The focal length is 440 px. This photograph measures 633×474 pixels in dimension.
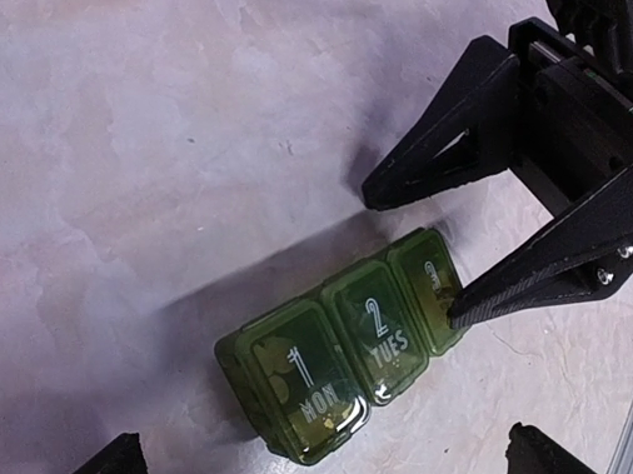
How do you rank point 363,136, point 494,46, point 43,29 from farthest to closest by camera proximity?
point 363,136, point 494,46, point 43,29

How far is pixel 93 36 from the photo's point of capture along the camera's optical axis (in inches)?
4.84

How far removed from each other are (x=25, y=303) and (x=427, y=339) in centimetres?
12.0

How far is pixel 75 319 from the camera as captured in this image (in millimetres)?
103

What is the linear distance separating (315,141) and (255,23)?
5.6cm

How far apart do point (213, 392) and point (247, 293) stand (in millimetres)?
32

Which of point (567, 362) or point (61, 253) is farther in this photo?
point (567, 362)

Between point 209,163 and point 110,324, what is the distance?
0.06m

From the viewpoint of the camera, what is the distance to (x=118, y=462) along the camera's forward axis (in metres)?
0.08

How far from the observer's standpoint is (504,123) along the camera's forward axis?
0.531ft

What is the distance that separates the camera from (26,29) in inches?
4.32

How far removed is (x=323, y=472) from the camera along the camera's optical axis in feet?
0.43

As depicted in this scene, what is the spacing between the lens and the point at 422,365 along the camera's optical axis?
134 mm

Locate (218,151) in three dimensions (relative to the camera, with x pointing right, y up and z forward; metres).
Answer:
(-0.032, 0.028, 0.140)

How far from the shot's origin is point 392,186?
0.514ft

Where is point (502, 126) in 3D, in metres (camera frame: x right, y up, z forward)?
(0.074, 0.044, 0.163)

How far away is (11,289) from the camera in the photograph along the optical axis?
0.10m

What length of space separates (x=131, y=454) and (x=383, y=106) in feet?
0.55

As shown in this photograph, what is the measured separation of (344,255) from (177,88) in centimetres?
8.3

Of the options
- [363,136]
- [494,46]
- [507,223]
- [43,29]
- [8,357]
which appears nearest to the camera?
[8,357]

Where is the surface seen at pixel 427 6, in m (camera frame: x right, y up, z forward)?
(0.070, 0.146, 0.248)

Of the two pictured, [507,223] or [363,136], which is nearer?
[363,136]
